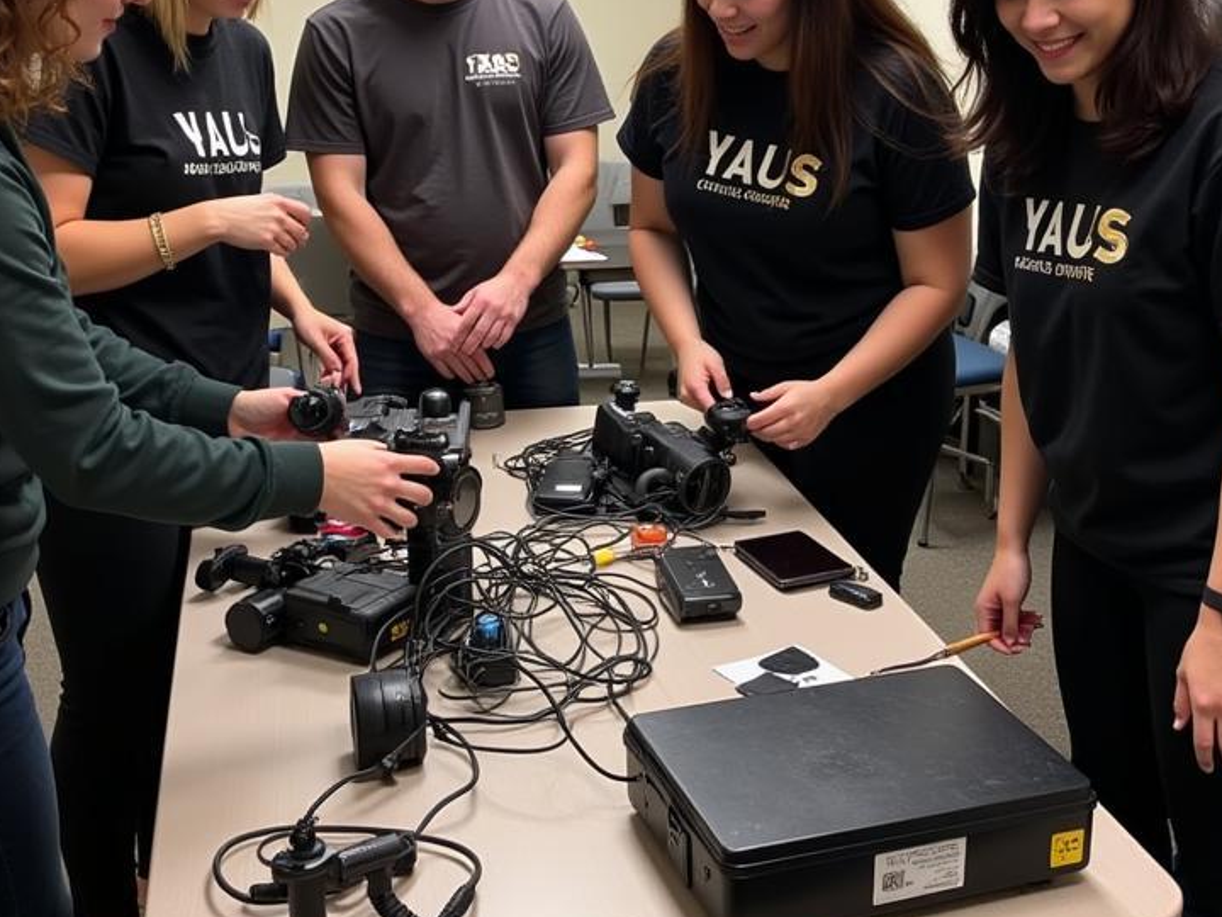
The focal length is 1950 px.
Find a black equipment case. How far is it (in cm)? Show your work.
Pixel: (852, 800)
Endpoints: (630, 800), (1092, 797)
Apparent size = sqrt((1092 - 630)**2 + (800 - 797)**2) = 462 px
Real size ~ 37.6 cm
Depth = focal length * real size / apparent size = 1950 * 37.6 / 462 = 158.7 cm
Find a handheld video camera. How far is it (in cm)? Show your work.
Pixel: (314, 595)
Endpoints: (194, 581), (413, 608)
Apparent size = sqrt((413 - 194)**2 + (608 - 581)**2) = 221 px
Real size ~ 22.3 cm
Depth = focal length * real size / apparent size = 1950 * 22.3 / 221 = 196.8 cm
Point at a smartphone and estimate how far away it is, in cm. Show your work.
Pixel: (791, 559)
Endpoints: (730, 547), (854, 571)
Apparent size = sqrt((854 - 730)**2 + (571 - 547)**2) = 126 px
Real size ~ 13.9 cm
Depth = focal length * real size / apparent size = 1950 * 13.9 / 126 = 215.1 cm
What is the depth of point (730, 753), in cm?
163.5
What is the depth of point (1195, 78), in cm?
182.6
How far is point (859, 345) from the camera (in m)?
2.323
